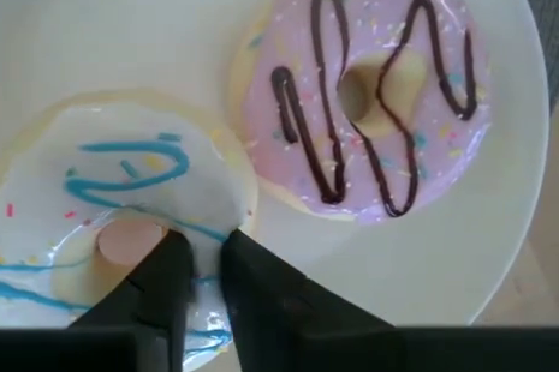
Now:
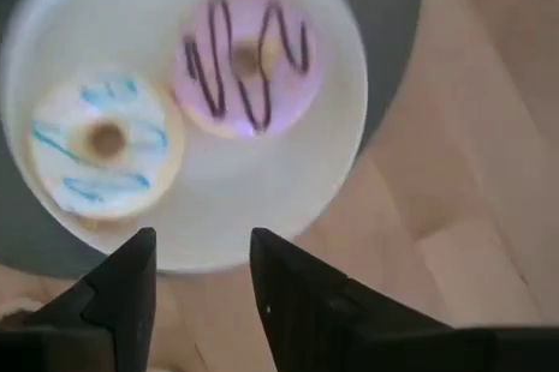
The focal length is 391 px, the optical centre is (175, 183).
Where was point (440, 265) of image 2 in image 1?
out of view
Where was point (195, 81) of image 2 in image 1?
[294, 145]
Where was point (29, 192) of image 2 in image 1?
hidden
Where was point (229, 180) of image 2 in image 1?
[322, 269]
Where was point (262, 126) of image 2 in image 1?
[402, 213]
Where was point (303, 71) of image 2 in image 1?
[468, 115]
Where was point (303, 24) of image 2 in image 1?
[467, 32]
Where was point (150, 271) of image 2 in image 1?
on the gripper
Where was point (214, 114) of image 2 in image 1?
[327, 199]
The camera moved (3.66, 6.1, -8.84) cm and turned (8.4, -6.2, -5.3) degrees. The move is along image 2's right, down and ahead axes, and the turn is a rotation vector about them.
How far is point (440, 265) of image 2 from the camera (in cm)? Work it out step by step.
Same point in image 1: out of view, so can't triangulate
Depth ≈ 22.6 cm
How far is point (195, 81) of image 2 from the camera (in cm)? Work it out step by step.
Same point in image 1: (294, 145)
Lens distortion: small
With the camera's turn undone = (294, 145) rotated by (-8.4, 6.2, 5.3) degrees = (342, 216)
Shift in x = 342 − 195 = 147 px
Pixels from centre = 342 − 175 = 167 px
Depth = (focal length × move right − pixels from centre × move ahead) ÷ shift = (391 × 3.66 − 167 × (-8.84)) ÷ 147 = (1431.06 − (-1476.28)) ÷ 147 = 2907.34 ÷ 147 = 19.8 cm
